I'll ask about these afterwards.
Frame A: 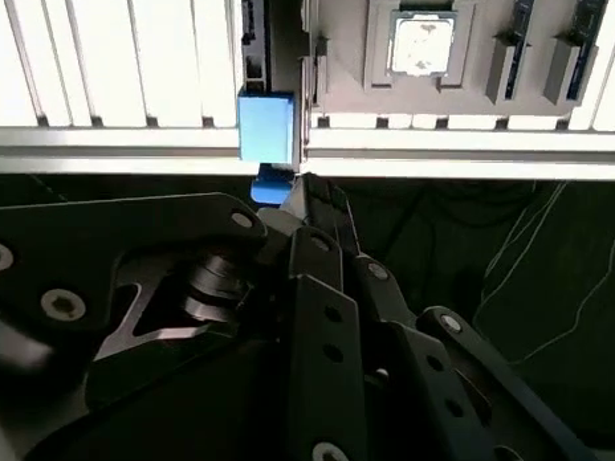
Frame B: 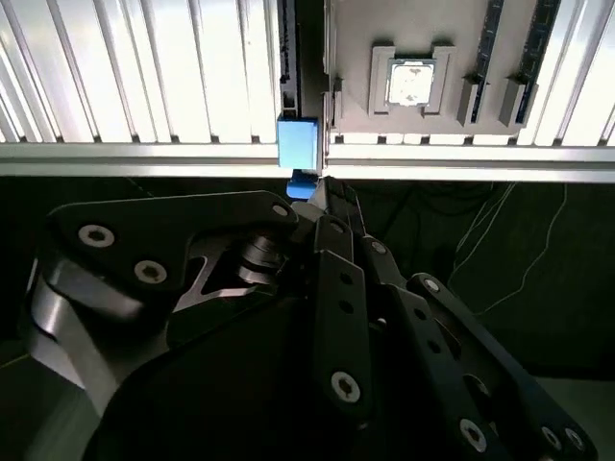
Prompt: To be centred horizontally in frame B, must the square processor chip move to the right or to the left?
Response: left

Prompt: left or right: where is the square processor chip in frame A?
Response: right

